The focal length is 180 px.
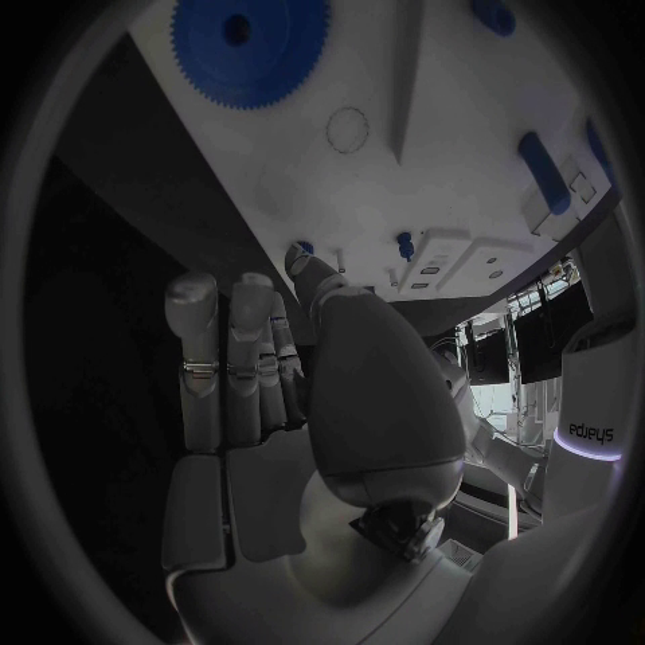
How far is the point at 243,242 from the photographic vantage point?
16.0 centimetres

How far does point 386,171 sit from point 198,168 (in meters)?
0.124

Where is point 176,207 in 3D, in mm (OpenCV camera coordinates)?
(-117, -75, 109)

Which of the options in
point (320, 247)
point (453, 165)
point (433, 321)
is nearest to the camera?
point (453, 165)

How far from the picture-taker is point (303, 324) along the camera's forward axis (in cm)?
42.7

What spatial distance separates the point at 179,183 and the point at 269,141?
2.89 inches

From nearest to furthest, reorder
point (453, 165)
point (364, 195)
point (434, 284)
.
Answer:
point (453, 165) → point (364, 195) → point (434, 284)

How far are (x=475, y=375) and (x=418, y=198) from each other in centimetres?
175.6

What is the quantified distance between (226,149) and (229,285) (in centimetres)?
17.9

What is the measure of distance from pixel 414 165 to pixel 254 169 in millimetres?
99

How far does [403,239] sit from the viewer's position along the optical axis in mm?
151

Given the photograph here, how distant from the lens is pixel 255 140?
0.257 feet

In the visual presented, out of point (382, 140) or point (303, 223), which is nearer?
point (382, 140)

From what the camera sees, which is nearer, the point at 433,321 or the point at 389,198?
the point at 389,198

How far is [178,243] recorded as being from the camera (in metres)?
0.147

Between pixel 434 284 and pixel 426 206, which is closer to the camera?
pixel 426 206

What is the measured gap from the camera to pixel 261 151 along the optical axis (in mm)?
85

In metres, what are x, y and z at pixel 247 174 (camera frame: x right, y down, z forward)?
(-0.046, -0.077, 0.097)

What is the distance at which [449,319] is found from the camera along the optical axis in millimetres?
425

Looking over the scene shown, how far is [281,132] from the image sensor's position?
0.250ft

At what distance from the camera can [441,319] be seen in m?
0.421

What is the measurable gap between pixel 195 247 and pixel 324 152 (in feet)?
0.495

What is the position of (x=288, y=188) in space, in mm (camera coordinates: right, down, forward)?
(-21, -73, 111)
